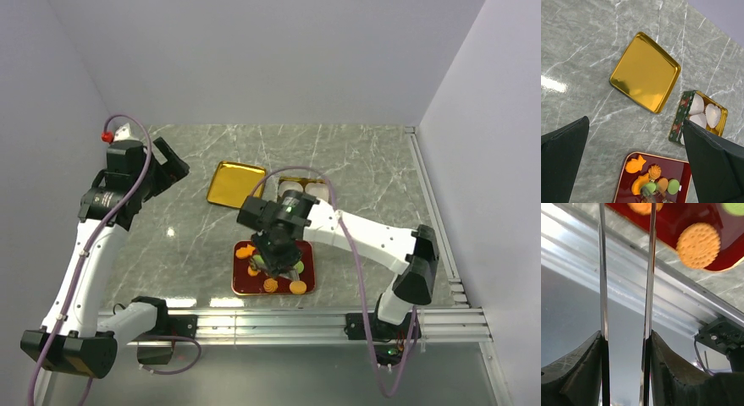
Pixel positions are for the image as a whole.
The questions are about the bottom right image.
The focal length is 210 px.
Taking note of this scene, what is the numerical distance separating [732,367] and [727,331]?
0.067 m

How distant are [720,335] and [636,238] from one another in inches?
8.96

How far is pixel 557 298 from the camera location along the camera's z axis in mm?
335

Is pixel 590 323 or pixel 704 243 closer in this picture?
pixel 704 243

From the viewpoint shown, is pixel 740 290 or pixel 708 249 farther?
pixel 740 290

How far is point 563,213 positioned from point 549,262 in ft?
0.248

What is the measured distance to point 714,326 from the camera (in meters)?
0.355

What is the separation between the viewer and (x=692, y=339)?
0.398 meters

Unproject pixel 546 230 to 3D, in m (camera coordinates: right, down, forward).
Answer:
(-0.117, -0.090, 0.254)

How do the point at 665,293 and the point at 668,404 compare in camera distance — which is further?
the point at 665,293

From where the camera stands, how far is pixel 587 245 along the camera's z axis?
0.875ft

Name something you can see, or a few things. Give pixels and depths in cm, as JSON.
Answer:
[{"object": "aluminium rail", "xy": [565, 241], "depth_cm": 26.3}, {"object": "round biscuit", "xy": [698, 245], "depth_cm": 23.4}]

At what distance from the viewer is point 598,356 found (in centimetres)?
11.9

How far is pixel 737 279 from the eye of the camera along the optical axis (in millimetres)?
293

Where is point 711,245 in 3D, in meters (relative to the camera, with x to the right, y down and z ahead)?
(0.075, -0.064, 0.237)

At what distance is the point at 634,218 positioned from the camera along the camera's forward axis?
0.225m

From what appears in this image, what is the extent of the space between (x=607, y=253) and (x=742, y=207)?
0.158 meters

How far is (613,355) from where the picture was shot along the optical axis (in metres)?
0.451
